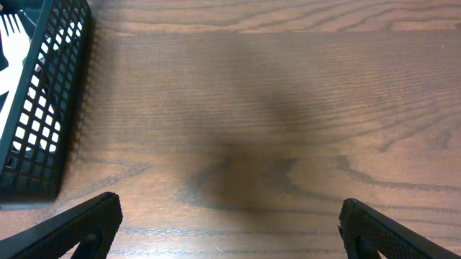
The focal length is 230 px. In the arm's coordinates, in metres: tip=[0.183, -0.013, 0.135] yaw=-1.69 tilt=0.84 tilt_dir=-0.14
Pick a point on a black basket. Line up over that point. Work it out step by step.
Black basket: pixel (55, 19)
Spot straight below the gripper: (225, 224)
Error right in the image ~ -0.176 m
Error up in the image ~ 0.189 m
Image right, in the arm's axes = (cos(yaw), sin(yaw)) = (cos(-1.69), sin(-1.69)) = (-0.119, -0.993)
Image up, in the arm's axes = (-sin(yaw), cos(yaw)) = (0.993, -0.119)
Move = error right * image right + error up * image up = -0.176 * (-0.119, -0.993) + 0.189 * (0.993, -0.119) = (0.209, 0.152) m
Target = tip + move = (0.183, -0.013) + (0.209, 0.152) = (0.392, 0.139) m
Distance to move = sqrt(0.209**2 + 0.152**2) = 0.258 m
Already lined up (within 0.02 m)? 0.258 >= 0.02, so no
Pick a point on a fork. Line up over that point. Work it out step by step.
Fork: pixel (15, 38)
Spot straight below the gripper: (225, 224)
Error right in the image ~ -0.244 m
Error up in the image ~ 0.194 m
Image right, in the arm's axes = (cos(yaw), sin(yaw)) = (cos(-1.69), sin(-1.69)) = (-0.119, -0.993)
Image up, in the arm's axes = (-sin(yaw), cos(yaw)) = (0.993, -0.119)
Move = error right * image right + error up * image up = -0.244 * (-0.119, -0.993) + 0.194 * (0.993, -0.119) = (0.222, 0.219) m
Target = tip + move = (0.183, -0.013) + (0.222, 0.219) = (0.405, 0.206) m
Distance to move = sqrt(0.222**2 + 0.219**2) = 0.312 m
Already lined up (within 0.02 m)? 0.312 >= 0.02, so no
